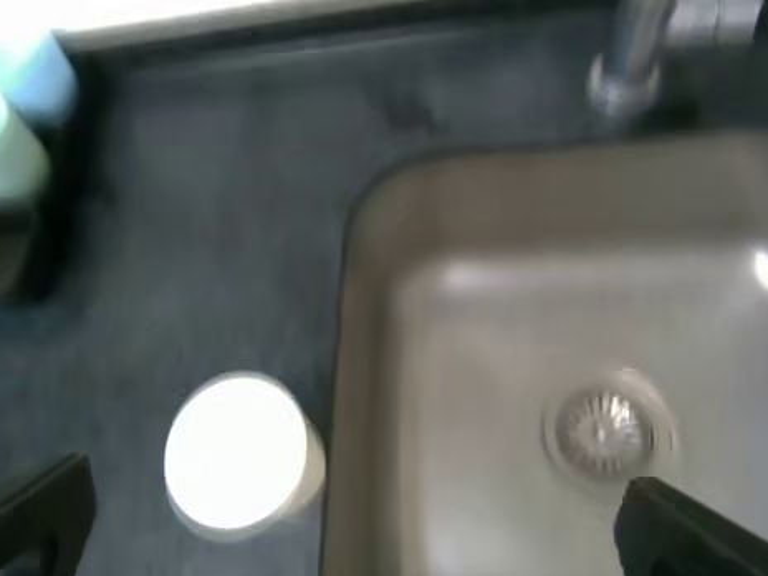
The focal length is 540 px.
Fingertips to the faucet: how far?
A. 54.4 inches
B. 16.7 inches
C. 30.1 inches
B
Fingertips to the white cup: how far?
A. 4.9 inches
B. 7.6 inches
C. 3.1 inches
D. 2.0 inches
B
